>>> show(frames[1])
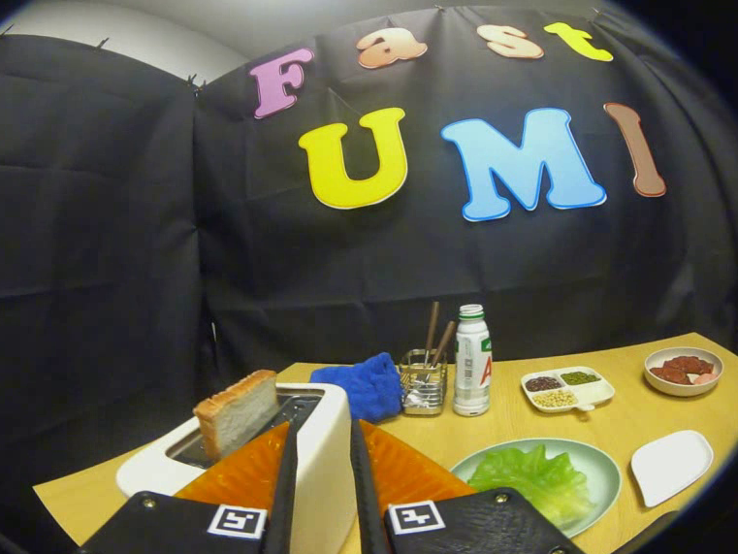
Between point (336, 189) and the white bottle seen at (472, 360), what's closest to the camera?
white bottle seen at (472, 360)
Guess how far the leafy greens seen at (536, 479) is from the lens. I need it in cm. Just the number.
22.7
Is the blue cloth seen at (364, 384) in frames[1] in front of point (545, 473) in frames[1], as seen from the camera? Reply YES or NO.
NO.
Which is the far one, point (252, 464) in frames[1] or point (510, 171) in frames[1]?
point (510, 171) in frames[1]
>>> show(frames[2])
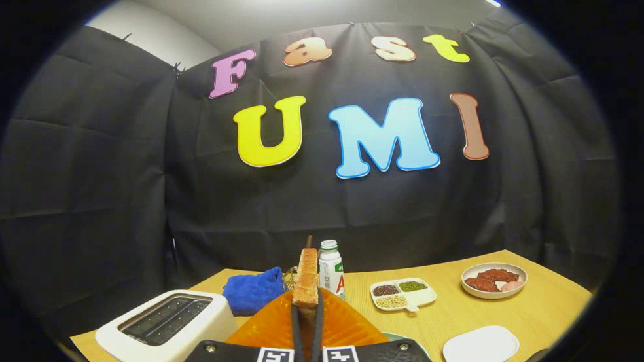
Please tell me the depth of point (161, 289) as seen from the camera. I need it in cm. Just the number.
70.6
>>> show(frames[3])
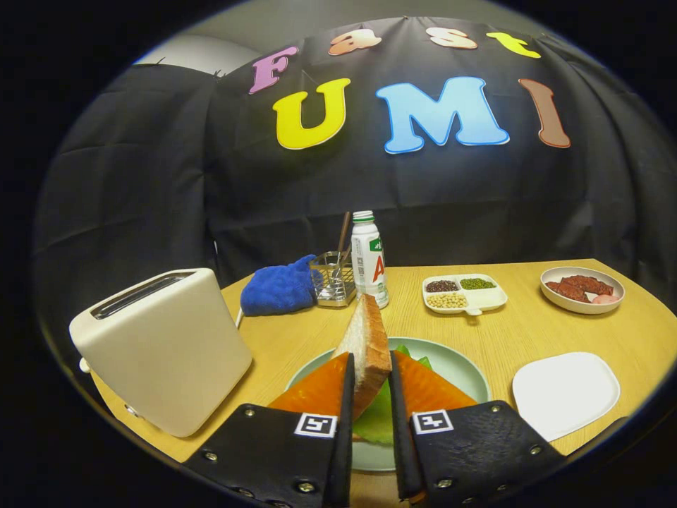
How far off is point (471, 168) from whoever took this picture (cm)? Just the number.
50.3
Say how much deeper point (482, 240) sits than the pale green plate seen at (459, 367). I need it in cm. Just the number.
34.9
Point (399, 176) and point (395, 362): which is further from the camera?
point (399, 176)
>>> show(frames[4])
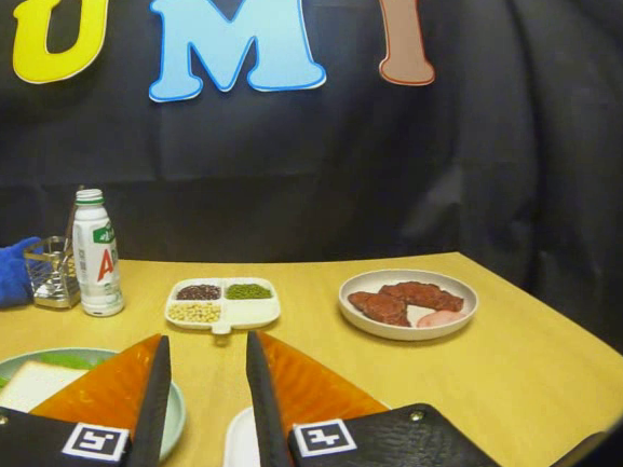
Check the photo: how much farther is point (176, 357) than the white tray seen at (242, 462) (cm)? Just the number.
15.2
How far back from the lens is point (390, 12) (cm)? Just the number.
61.2
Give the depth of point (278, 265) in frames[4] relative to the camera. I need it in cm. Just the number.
69.4
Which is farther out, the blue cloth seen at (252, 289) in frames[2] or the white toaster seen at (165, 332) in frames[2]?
blue cloth
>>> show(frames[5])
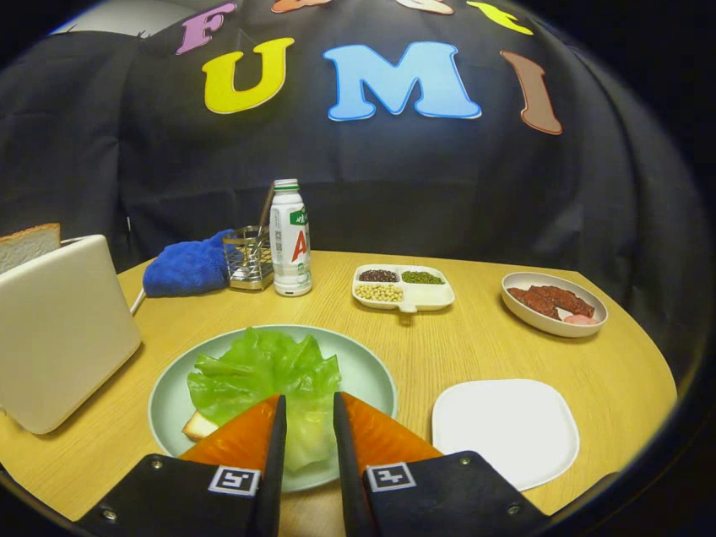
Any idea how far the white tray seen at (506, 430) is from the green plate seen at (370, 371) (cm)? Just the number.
13.9
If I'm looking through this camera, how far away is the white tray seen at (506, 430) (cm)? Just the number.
16.3
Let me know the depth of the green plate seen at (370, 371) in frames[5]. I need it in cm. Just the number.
23.0
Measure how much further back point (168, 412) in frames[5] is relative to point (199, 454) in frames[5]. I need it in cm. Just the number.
8.3
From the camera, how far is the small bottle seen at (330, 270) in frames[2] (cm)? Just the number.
43.2
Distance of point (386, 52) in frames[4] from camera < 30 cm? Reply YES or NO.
NO.
